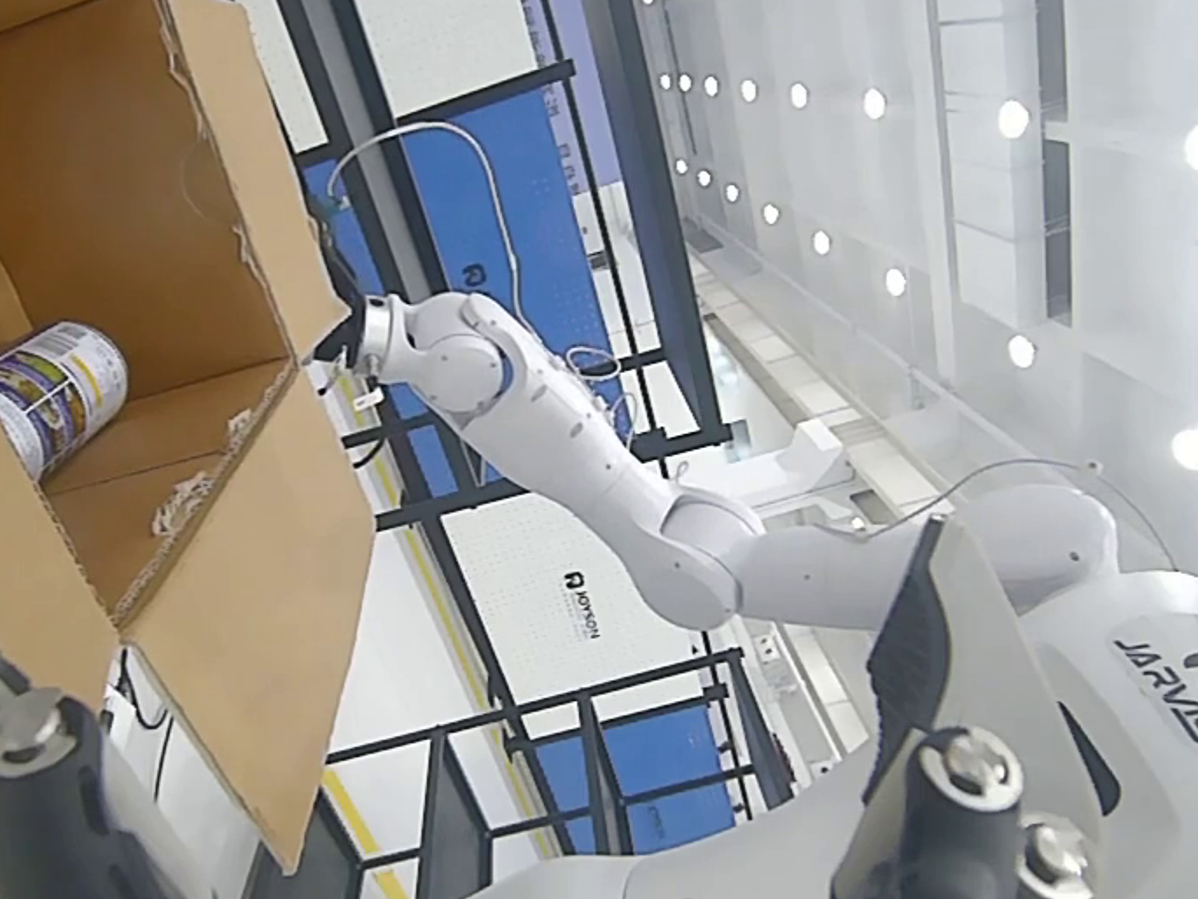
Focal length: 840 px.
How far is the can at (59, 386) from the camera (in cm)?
42.3
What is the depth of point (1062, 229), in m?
4.751
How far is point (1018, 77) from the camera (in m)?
4.565
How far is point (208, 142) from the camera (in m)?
0.478
